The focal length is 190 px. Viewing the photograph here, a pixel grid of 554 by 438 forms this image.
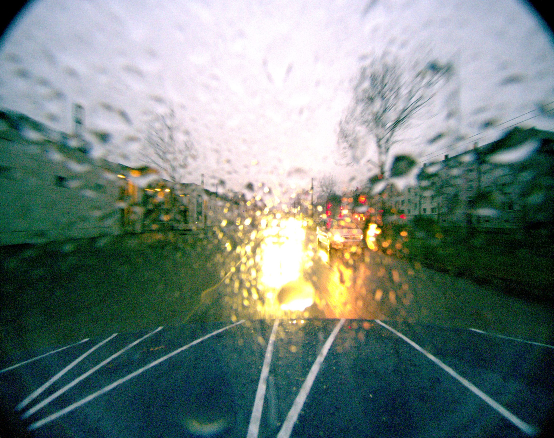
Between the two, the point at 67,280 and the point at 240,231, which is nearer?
the point at 67,280

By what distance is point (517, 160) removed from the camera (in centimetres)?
3092

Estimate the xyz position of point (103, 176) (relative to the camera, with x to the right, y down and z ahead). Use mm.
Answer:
(-12261, -3133, 13628)

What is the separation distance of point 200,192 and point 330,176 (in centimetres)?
1610

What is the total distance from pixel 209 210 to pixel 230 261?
28.2 m

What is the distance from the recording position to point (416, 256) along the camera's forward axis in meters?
7.27

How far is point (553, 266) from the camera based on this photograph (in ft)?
17.7

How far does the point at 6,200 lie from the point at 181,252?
810 centimetres

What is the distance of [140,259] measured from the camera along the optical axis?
766 cm

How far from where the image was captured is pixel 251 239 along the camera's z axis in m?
16.1

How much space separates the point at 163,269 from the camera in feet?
20.9

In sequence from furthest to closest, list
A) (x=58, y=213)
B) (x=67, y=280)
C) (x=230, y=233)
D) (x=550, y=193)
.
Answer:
(x=550, y=193)
(x=230, y=233)
(x=58, y=213)
(x=67, y=280)

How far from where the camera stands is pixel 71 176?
455 inches

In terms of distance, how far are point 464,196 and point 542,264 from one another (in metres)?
45.6

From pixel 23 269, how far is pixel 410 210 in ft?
228

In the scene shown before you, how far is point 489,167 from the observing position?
1381 inches

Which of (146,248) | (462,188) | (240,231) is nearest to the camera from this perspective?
(146,248)

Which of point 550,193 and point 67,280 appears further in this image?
point 550,193

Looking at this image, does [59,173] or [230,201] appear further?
[230,201]

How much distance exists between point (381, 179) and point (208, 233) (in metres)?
16.8

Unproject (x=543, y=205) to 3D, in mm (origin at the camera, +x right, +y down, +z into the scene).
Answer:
(41612, -2425, 30532)

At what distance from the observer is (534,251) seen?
881 centimetres

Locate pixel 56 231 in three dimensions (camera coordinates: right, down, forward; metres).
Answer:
(-12.29, 0.60, 10.80)
